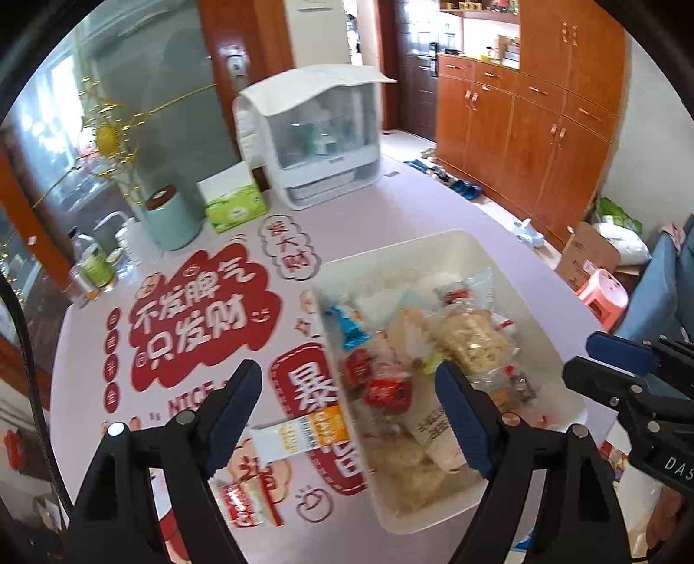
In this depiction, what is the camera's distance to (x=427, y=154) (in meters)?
2.182

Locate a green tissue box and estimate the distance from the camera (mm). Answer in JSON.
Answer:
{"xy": [234, 204], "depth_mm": 520}

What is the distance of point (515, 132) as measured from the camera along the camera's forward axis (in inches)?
47.95

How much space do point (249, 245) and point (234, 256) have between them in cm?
3.9

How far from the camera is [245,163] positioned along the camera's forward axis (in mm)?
528

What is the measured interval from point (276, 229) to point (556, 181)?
1658mm

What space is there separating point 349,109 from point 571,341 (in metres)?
0.590

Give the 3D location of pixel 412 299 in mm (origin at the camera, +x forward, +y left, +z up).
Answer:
(366, -94, -7)

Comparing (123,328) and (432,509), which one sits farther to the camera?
(123,328)

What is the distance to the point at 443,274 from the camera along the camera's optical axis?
41.0 centimetres

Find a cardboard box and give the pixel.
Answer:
(586, 256)

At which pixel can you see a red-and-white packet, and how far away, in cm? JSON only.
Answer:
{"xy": [242, 503], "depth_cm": 22.1}

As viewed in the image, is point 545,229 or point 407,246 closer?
point 407,246

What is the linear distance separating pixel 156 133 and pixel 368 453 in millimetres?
727

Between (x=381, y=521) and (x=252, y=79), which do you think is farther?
(x=252, y=79)

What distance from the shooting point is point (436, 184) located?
0.588 metres

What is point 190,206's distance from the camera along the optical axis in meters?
0.533

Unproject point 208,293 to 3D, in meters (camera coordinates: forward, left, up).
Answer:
(0.441, 0.248, 0.001)

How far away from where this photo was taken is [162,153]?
45.8 cm

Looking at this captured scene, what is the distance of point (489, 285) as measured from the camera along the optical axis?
12.47 inches

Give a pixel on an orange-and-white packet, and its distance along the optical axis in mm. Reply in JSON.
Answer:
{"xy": [299, 434], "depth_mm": 271}

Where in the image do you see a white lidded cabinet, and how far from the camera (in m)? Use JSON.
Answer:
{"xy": [321, 139], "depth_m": 0.470}

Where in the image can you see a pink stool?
(607,300)
